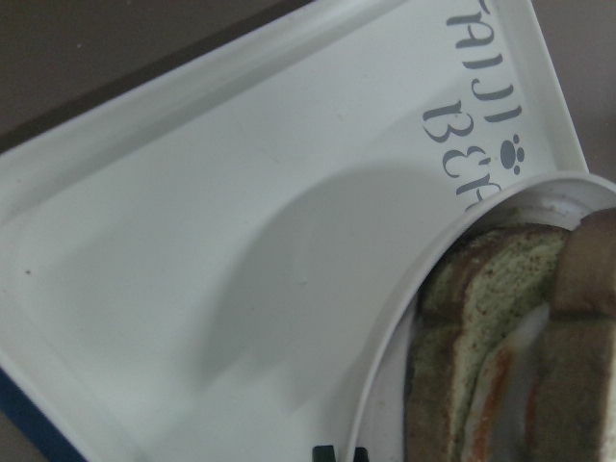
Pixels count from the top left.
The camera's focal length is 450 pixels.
Point 565,147 has a depth from the camera of 25.2 cm.
The camera is separated from point 556,122 by 24.7 cm.
Looking through the camera, point 46,309 is about 13.3 cm away.
The depth of point 85,177 is 13.7 cm.
